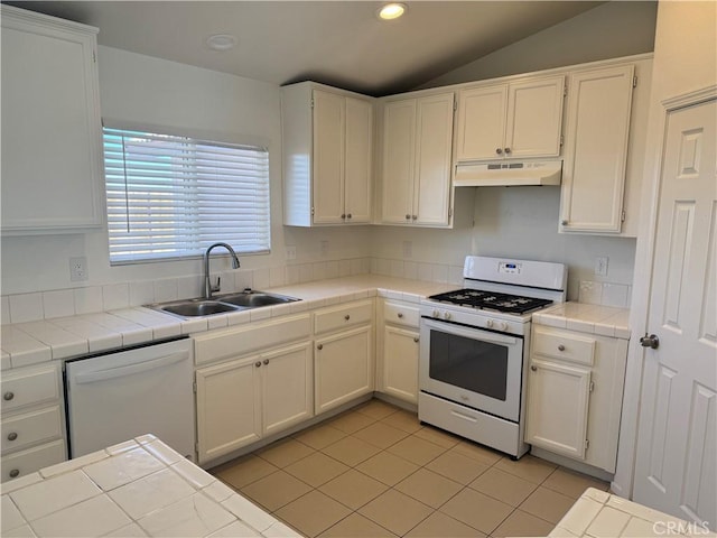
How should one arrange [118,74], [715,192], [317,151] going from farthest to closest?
[317,151]
[118,74]
[715,192]

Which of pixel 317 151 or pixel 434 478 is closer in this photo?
pixel 434 478

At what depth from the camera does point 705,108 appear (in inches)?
77.2

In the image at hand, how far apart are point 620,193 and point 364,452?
2160 millimetres

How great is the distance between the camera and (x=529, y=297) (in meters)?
3.32

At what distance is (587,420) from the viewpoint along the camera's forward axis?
2.71 m

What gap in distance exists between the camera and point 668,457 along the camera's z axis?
7.13 feet

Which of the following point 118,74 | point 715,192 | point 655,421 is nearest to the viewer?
point 715,192

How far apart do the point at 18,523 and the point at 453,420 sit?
2655 mm

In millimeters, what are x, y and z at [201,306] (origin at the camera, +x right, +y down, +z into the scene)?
(-1005, 240, 3107)

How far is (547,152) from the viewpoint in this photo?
3008 millimetres

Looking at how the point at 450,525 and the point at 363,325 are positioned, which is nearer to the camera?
the point at 450,525

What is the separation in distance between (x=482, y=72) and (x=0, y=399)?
3500mm

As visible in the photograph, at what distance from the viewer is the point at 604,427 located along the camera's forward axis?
266 cm

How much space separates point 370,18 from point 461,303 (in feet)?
5.97

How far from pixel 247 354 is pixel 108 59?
1.80 metres

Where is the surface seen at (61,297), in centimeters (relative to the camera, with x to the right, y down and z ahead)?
(-158, 15, 258)

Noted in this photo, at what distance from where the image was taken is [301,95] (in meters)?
3.42

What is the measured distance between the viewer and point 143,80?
2820 millimetres

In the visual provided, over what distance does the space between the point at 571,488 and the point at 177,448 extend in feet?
7.03

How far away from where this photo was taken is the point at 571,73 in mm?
2881

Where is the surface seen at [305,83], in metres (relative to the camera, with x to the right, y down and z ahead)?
(-0.37, -1.29, 3.39)

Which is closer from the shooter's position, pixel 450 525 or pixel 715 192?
pixel 715 192
